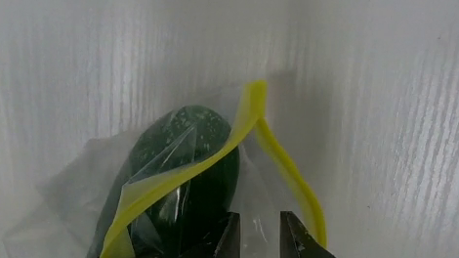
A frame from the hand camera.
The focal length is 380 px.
Query: Guess how far the dark green fake food is from the lens. Roughly is fine. Write numbers in words.
Result: fourteen centimetres
Query: Does the end effector need a leftward or rightward shift to align with the dark green fake food?
Result: left
